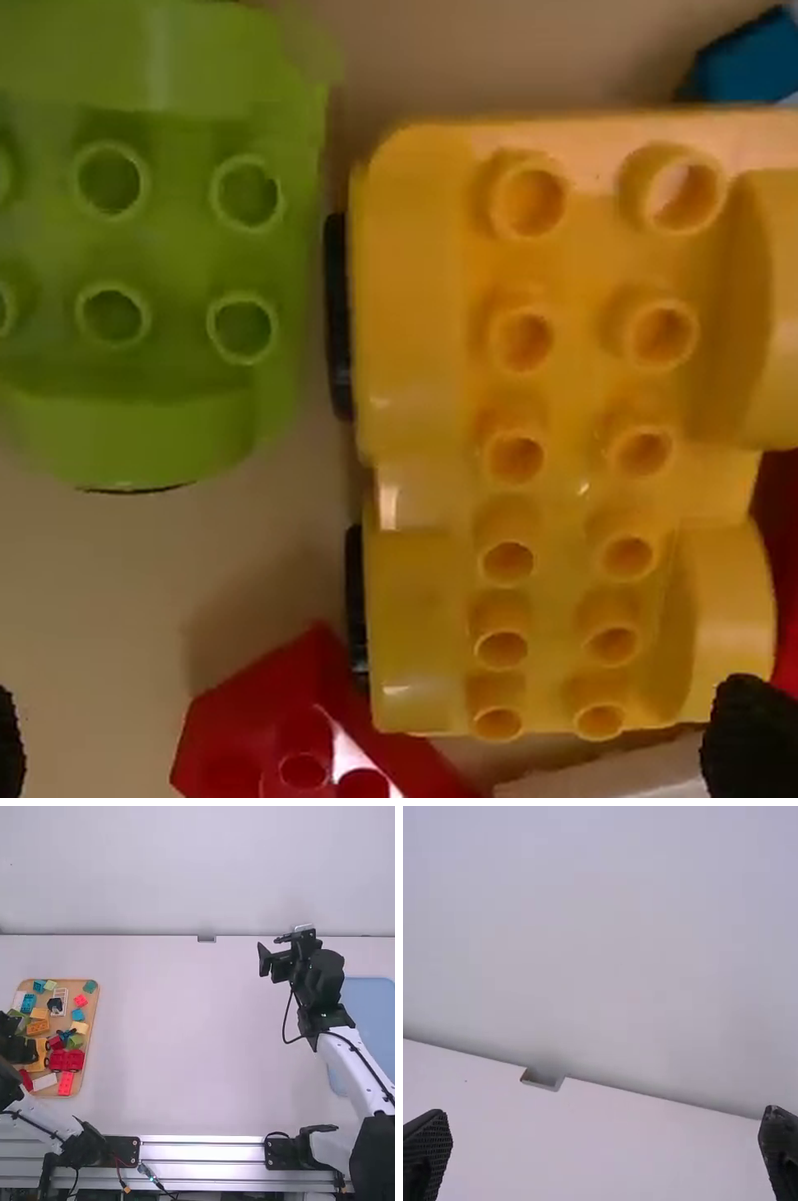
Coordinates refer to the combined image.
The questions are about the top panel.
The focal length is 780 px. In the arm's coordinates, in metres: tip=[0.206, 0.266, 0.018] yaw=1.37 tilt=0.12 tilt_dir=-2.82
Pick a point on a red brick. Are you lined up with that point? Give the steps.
Red brick: at (345, 781)
Where the gripper would land: (370, 655)
Error right in the picture: about -0.005 m
Error up in the picture: about -0.037 m
Picture right, in the arm's axes = (cos(yaw), sin(yaw)) = (cos(1.37), sin(1.37)) = (0.199, 0.980)
Picture up, in the arm's axes = (-sin(yaw), cos(yaw)) = (-0.980, 0.199)
Move = error right * picture right + error up * picture up = -0.005 * (0.199, 0.980) + (-0.037) * (-0.980, 0.199) = (0.035, -0.012) m
New position = tip + move = (0.206, 0.266) + (0.035, -0.012) = (0.241, 0.254) m
Distance to move = sqrt(0.035^2 + (-0.012)^2) = 0.037 m
Lined up (within 0.02 m)? 0.037 >= 0.02, so no
